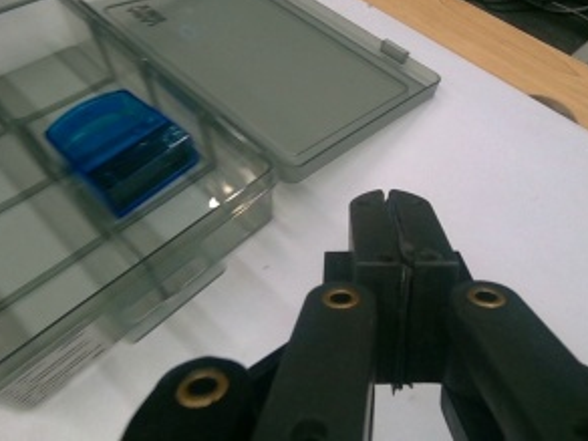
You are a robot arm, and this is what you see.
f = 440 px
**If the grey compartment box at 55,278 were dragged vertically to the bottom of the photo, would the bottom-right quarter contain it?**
no

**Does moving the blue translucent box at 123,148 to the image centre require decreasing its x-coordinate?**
no

